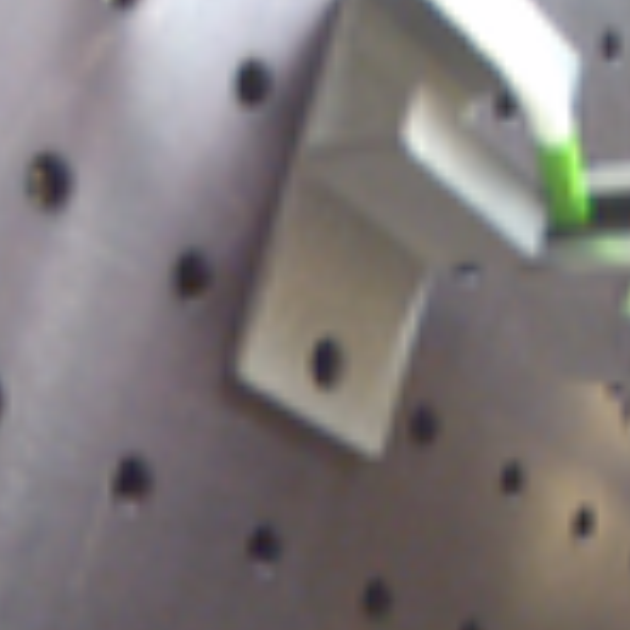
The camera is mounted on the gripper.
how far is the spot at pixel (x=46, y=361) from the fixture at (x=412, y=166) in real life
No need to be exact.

Approx. 55 millimetres

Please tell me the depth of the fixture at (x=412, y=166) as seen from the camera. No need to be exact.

Approx. 122 millimetres

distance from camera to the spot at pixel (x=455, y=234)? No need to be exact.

Approx. 135 millimetres

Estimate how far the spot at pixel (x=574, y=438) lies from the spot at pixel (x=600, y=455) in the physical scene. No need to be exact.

Approx. 9 millimetres

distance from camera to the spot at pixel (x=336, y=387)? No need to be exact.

Approx. 142 millimetres

